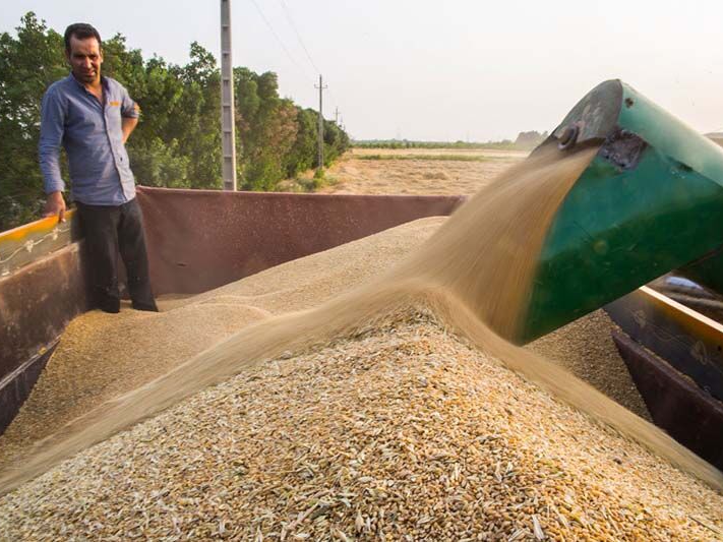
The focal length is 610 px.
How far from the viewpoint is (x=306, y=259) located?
13.4 feet

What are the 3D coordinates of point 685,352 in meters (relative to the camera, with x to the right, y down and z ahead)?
(1.11, 0.28, 2.13)

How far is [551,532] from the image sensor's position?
113 centimetres

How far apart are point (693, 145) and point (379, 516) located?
48.3 inches

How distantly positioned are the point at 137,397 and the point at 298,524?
1322 mm

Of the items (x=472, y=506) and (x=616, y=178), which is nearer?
(x=472, y=506)

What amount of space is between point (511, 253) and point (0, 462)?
1883 millimetres

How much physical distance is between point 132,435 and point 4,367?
3.19 ft

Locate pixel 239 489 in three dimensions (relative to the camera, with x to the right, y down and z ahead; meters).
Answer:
(-0.26, 0.47, 1.31)

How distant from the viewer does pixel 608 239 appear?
1.59m

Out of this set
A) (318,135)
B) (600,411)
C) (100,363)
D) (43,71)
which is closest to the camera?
(600,411)

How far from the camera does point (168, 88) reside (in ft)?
29.6

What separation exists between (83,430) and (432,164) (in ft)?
100

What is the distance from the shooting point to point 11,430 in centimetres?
233

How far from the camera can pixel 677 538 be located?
1.24 meters

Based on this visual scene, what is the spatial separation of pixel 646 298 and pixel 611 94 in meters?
1.09

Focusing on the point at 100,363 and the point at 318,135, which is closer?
the point at 100,363

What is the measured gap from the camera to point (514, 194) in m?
1.90

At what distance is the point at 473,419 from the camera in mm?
1416

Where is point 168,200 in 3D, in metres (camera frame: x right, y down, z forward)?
(-1.33, -0.48, 4.17)

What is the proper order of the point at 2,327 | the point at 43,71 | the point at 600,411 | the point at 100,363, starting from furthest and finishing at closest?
1. the point at 43,71
2. the point at 100,363
3. the point at 2,327
4. the point at 600,411

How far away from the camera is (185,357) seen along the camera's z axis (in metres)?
2.76
